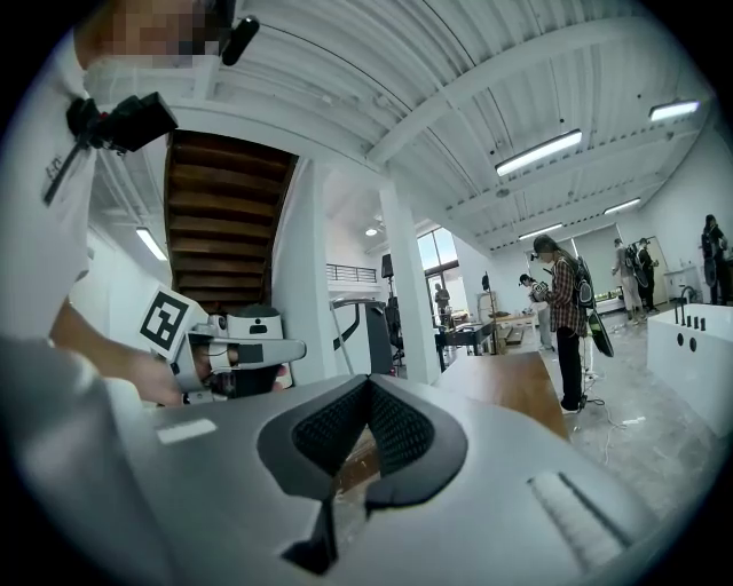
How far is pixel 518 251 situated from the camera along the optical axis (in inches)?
172.30

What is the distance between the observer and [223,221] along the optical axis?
1.520 m

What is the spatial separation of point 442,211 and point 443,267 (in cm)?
436.9

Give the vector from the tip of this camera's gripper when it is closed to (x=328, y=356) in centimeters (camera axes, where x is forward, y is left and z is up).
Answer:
(102.9, 26.8, -40.3)

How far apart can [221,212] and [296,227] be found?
3.125ft

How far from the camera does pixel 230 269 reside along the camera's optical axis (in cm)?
191.0

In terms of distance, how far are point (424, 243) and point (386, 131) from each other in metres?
6.543

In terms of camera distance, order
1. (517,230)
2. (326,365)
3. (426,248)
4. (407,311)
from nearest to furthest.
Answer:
(326,365), (407,311), (517,230), (426,248)

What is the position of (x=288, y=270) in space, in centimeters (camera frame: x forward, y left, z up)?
(179.4, 87.8, 22.0)

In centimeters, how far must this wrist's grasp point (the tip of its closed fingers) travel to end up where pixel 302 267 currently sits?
144.5

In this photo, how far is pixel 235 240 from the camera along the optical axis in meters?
1.789

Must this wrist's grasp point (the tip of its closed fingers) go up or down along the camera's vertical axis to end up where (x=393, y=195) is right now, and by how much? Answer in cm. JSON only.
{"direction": "up", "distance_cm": 112.4}

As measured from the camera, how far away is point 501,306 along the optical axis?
4.837 metres

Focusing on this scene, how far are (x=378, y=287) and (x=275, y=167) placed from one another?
6244 millimetres

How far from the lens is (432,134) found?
1.416 m

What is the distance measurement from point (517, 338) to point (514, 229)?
268.7 cm

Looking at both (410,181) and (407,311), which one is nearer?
(407,311)

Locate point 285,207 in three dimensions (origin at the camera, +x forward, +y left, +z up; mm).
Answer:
(2119, 1131, 1144)

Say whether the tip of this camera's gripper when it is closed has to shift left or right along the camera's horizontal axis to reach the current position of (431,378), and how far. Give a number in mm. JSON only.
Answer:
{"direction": "right", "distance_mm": 588}

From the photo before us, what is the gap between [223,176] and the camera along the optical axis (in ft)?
3.976

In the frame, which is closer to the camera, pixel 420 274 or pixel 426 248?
pixel 420 274

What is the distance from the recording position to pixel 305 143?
1.195 metres

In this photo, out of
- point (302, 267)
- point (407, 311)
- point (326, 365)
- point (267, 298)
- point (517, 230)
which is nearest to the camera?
point (326, 365)

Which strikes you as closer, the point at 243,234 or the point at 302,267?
the point at 302,267

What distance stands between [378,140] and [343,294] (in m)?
5.956

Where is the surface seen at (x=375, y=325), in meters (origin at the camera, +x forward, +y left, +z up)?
(1.739, -0.073, -0.358)

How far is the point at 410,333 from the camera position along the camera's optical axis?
1592 millimetres
